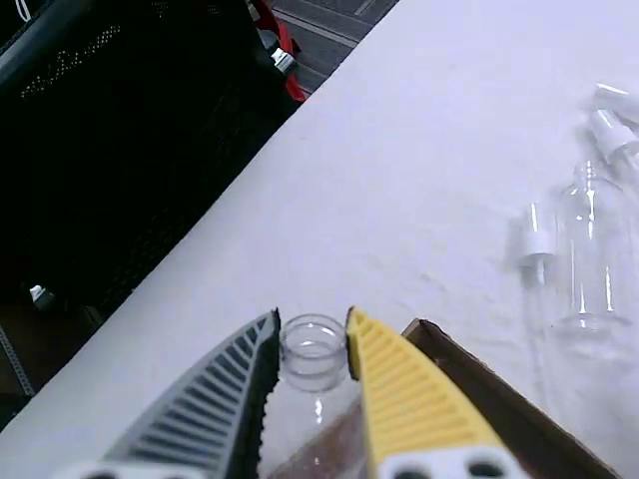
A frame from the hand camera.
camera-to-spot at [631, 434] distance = 26.7cm
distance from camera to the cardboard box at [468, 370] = 29.0cm
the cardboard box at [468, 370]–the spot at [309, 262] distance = 15.7cm
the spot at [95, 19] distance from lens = 37.5cm
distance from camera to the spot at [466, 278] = 33.8cm
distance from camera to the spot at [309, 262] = 38.7cm
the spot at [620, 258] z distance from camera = 30.9cm
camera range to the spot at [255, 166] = 45.2cm
